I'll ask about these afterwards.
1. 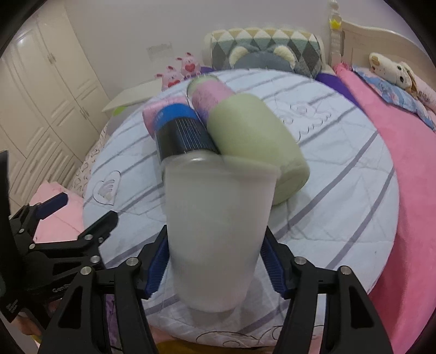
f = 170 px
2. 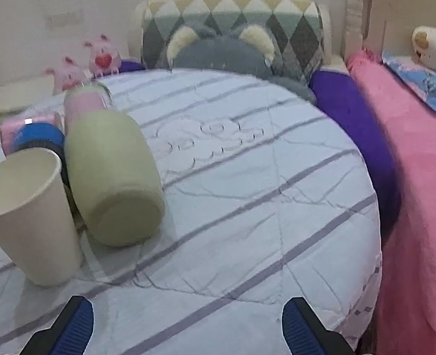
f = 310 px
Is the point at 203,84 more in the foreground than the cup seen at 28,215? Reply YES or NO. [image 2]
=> NO
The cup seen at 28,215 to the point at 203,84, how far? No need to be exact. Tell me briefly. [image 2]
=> Roughly 37 centimetres in a straight line.
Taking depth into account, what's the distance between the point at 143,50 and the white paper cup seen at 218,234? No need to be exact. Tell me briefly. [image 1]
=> Looks like 160 centimetres.
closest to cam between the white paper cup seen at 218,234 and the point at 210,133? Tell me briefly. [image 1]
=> The white paper cup seen at 218,234 is closer.
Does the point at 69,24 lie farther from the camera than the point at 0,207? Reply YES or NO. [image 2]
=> YES
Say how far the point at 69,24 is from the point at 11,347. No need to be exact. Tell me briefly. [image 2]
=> About 151 centimetres apart.
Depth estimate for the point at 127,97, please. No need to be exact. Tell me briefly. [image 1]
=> I'd say 117 centimetres.
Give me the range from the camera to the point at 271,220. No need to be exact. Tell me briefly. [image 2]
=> 24 centimetres or so.
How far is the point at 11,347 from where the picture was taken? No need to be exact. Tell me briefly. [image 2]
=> Approximately 15 centimetres.
